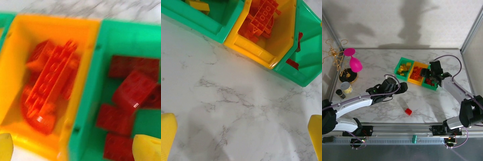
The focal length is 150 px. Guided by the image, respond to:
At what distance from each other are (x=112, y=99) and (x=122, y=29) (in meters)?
0.087

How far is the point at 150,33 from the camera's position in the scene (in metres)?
0.159

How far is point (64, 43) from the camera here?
8.99 inches

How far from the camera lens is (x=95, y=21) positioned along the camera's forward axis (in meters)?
0.174

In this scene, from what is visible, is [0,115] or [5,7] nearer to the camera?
[0,115]

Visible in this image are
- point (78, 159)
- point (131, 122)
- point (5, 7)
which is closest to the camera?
point (78, 159)

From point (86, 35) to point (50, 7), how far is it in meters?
0.152

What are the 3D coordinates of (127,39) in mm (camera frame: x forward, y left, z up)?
(178, -53, 47)

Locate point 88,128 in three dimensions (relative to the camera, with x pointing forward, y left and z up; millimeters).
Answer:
(181, -10, -58)

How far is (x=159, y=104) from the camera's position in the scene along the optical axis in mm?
190

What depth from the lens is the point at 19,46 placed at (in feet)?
0.691

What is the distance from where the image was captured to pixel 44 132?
21.7 cm

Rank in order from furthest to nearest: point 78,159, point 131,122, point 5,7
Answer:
point 5,7
point 131,122
point 78,159

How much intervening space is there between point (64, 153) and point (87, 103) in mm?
61

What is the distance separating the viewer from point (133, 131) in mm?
206

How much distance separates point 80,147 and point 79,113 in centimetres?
3.9

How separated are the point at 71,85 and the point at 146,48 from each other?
10.5cm

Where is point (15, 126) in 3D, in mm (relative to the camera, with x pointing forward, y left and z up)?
(219, 98, -69)

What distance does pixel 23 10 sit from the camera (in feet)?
1.011

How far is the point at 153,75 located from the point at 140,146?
0.139 metres

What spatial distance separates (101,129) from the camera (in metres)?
0.213

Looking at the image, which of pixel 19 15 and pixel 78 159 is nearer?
pixel 78 159

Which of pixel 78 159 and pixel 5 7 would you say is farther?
pixel 5 7
